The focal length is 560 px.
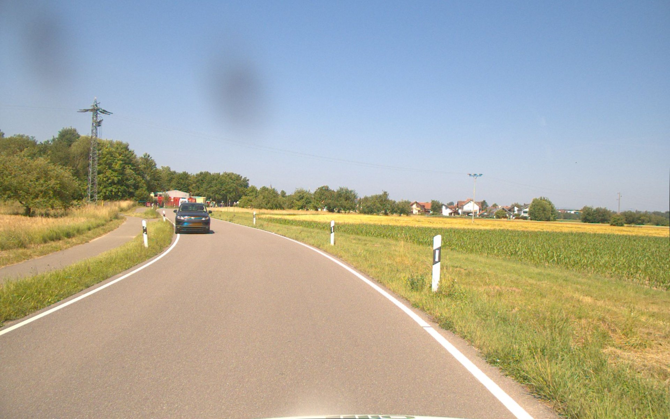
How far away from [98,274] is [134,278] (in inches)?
43.2

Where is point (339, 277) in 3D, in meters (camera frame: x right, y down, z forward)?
(-0.03, 1.51, 12.42)

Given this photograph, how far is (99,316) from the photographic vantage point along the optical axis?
26.5 ft

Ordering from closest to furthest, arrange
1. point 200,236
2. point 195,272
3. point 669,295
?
1. point 195,272
2. point 669,295
3. point 200,236

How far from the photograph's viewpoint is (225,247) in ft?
72.2

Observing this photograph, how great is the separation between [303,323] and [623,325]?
18.3 ft

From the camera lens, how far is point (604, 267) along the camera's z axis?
22617 mm

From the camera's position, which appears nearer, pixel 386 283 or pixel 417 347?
pixel 417 347

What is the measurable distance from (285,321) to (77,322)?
280 centimetres

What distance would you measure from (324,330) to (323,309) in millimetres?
1548

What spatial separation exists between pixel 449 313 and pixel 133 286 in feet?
21.6

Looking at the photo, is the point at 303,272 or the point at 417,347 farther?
the point at 303,272

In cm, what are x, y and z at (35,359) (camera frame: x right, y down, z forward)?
(-310, 148, 571)

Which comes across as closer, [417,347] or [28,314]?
[417,347]

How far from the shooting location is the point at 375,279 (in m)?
12.1

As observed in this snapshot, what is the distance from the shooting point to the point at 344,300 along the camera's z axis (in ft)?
30.6

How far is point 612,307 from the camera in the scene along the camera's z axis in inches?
468

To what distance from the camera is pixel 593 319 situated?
389 inches

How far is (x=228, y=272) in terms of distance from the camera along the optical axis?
13.6 metres

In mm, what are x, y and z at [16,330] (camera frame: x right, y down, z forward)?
(-4114, 1504, 7147)

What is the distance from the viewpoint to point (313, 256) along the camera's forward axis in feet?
58.8

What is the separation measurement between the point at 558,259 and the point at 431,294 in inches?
737

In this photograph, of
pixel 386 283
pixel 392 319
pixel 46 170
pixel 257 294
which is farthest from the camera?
pixel 46 170
